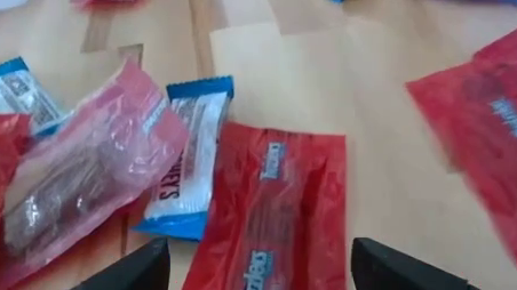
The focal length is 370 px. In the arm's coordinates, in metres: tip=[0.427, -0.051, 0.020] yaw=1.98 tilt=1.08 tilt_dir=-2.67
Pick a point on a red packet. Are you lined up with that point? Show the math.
Red packet: at (262, 264)
Spot straight below the gripper: (265, 278)
Error right in the image ~ 0.000 m
Error up in the image ~ 0.004 m
Image right, in the arm's axes = (cos(yaw), sin(yaw)) = (cos(1.98), sin(1.98)) = (-0.398, 0.917)
Image up, in the arm's axes = (-sin(yaw), cos(yaw)) = (-0.917, -0.398)
Move = error right * image right + error up * image up = 0.000 * (-0.398, 0.917) + 0.004 * (-0.917, -0.398) = (-0.004, -0.002) m
Target = tip + move = (0.427, -0.051) + (-0.004, -0.002) = (0.423, -0.053) m
Distance to move = sqrt((-0.004)**2 + (-0.002)**2) = 0.004 m
Lined up (within 0.02 m)? 0.004 < 0.02, so yes
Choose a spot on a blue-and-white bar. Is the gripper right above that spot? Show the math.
Blue-and-white bar: at (183, 158)
Spot straight below the gripper: (265, 278)
Error right in the image ~ -0.029 m
Error up in the image ~ 0.047 m
Image right, in the arm's axes = (cos(yaw), sin(yaw)) = (cos(1.98), sin(1.98)) = (-0.398, 0.917)
Image up, in the arm's axes = (-sin(yaw), cos(yaw)) = (-0.917, -0.398)
Move = error right * image right + error up * image up = -0.029 * (-0.398, 0.917) + 0.047 * (-0.917, -0.398) = (-0.032, -0.045) m
Target = tip + move = (0.427, -0.051) + (-0.032, -0.045) = (0.395, -0.096) m
Distance to move = sqrt((-0.032)**2 + (-0.045)**2) = 0.055 m
Lined up (within 0.02 m)? 0.055 >= 0.02, so no
